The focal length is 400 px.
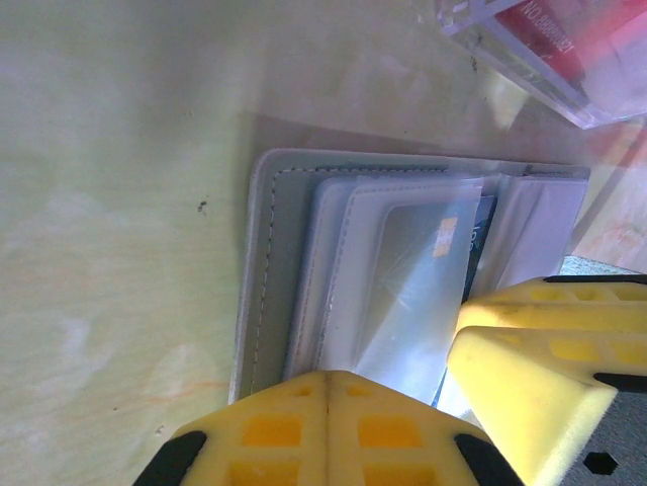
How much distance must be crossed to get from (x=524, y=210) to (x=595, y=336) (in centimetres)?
4.4

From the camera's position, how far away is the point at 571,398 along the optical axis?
84 mm

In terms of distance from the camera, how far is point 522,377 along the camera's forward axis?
95 millimetres

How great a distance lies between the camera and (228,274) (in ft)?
0.252

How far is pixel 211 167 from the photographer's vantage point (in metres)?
0.067

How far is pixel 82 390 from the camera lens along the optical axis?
0.067 metres

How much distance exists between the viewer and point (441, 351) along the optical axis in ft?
0.400

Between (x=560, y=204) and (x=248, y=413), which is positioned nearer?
(x=248, y=413)

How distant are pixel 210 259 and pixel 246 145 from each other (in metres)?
0.022

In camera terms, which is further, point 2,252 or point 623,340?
point 623,340

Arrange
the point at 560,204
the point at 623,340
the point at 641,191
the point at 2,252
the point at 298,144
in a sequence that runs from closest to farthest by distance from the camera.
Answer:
the point at 2,252, the point at 298,144, the point at 623,340, the point at 560,204, the point at 641,191

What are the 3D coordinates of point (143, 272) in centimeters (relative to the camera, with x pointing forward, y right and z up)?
(6.6, -3.0, -0.5)

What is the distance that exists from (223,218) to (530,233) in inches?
4.33

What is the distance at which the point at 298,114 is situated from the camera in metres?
0.074

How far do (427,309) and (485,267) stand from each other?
3.0 centimetres

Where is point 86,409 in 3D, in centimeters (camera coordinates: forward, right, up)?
(6.8, -4.1, -2.9)

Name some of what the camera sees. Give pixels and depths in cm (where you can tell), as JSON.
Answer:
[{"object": "red card", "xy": [580, 29], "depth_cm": 9.4}, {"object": "clear box", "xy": [475, 25]}]

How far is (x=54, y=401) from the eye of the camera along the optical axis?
0.064m
